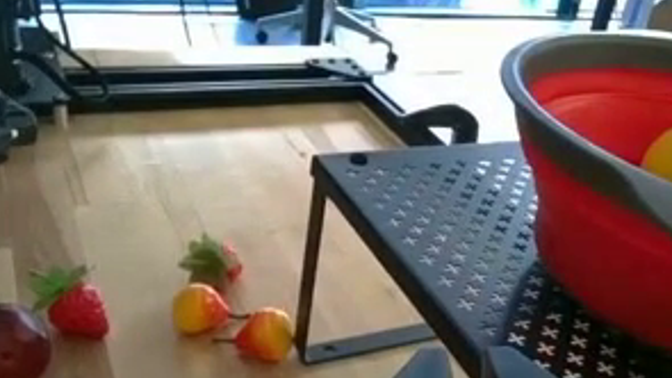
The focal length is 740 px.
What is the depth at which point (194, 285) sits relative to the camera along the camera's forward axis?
461 mm

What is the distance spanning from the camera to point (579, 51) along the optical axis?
33.9 cm

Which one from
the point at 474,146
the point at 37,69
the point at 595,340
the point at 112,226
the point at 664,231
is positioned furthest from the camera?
the point at 37,69

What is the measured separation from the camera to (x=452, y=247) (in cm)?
31.6

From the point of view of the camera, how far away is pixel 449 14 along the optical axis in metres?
4.055

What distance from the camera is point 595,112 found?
347 mm

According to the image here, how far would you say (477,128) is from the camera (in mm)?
742

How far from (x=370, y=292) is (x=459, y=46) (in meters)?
3.284

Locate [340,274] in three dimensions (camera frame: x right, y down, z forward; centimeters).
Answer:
(0.5, 6.2, 53.3)

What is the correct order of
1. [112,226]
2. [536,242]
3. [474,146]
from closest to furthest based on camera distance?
[536,242]
[474,146]
[112,226]

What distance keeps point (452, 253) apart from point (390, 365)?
159 mm

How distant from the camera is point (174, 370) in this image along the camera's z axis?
0.429 m

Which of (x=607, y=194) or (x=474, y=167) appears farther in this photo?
(x=474, y=167)

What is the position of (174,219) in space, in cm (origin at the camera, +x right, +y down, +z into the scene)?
(-12.2, 2.5, 57.9)

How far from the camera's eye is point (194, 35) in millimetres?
3392

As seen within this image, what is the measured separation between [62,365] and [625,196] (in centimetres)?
33.4

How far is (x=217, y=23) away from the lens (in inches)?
139.45

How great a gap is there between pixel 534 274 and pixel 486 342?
0.184 ft

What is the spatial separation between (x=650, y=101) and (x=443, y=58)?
315.5cm

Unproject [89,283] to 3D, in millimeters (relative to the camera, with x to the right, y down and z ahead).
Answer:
(-146, 58, 454)

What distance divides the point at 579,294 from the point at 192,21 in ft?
11.344

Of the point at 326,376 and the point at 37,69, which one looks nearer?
the point at 326,376

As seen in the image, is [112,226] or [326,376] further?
[112,226]
